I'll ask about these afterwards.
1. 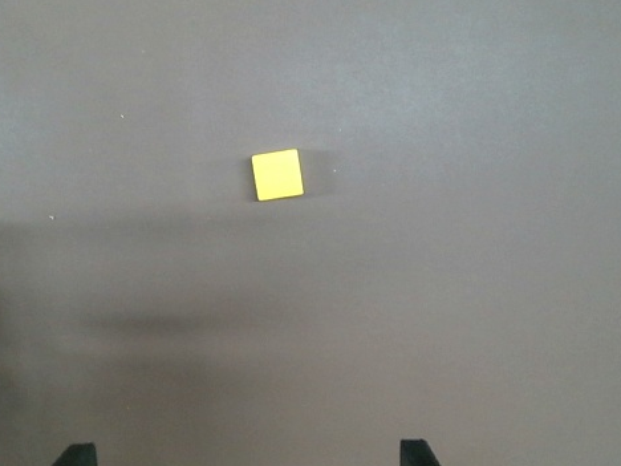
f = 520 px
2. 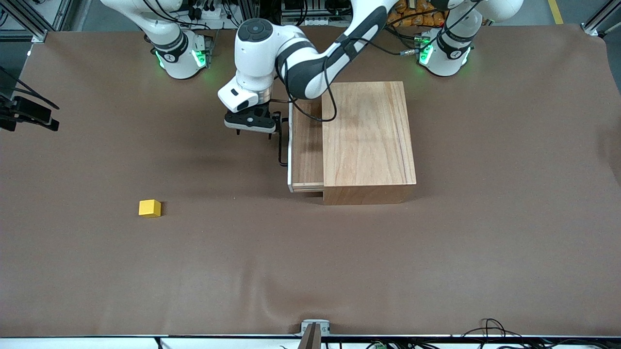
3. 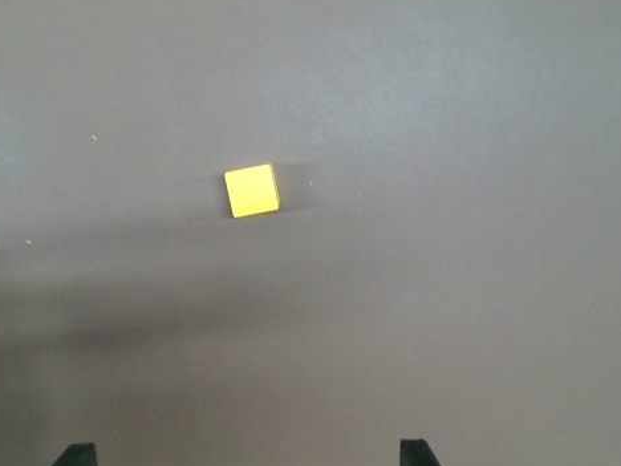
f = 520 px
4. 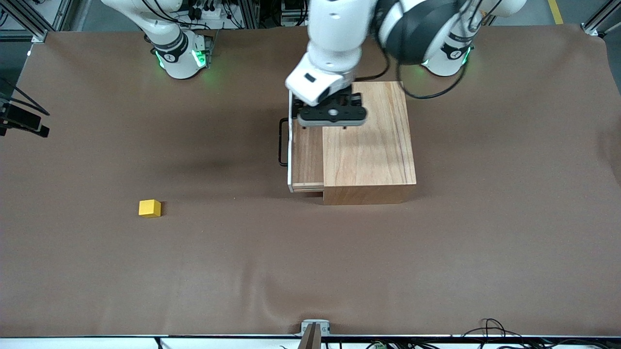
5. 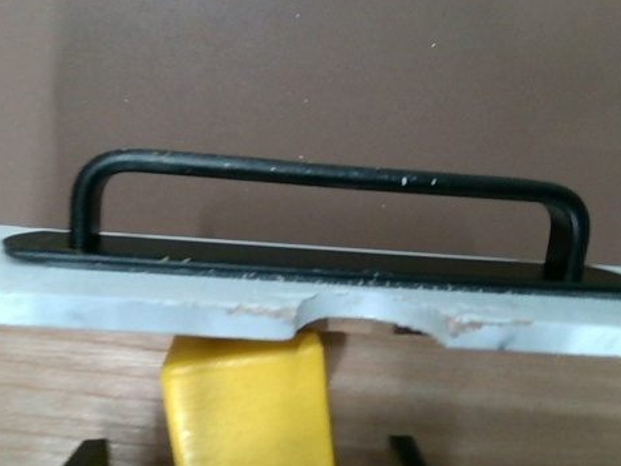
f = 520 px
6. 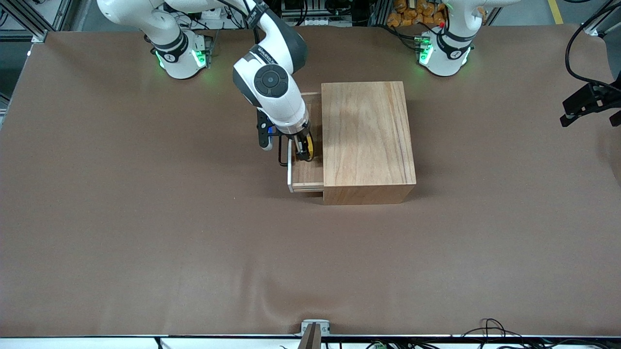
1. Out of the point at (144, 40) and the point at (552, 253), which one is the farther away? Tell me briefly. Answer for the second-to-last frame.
The point at (144, 40) is further.
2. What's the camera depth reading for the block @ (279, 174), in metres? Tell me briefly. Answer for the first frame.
Approximately 0.565 m.
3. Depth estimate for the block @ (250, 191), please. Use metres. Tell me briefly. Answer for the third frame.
Roughly 0.555 m.
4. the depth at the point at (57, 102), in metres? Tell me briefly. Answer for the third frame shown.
I'd say 0.577 m.
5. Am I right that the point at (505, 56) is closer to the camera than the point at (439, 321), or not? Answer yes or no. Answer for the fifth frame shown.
No
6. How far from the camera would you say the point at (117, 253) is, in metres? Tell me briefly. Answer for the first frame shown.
Maybe 0.621 m.
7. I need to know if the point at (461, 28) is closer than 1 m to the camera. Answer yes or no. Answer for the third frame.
Yes
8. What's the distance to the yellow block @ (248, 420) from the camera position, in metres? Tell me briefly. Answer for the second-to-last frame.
That's 0.146 m.
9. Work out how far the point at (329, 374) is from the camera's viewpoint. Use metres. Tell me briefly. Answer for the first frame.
Maybe 0.649 m.
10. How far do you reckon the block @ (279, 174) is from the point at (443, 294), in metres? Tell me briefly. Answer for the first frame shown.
The distance is about 0.249 m.
